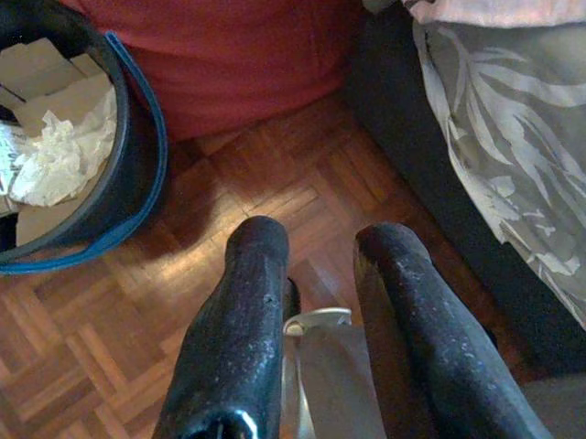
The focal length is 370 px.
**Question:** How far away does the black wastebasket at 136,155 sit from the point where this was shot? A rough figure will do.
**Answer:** 416 mm.

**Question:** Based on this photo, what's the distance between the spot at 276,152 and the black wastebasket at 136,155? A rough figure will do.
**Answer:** 282 mm.

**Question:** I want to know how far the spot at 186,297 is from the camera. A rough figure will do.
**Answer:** 625 mm.

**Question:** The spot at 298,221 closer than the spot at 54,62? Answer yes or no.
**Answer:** No.

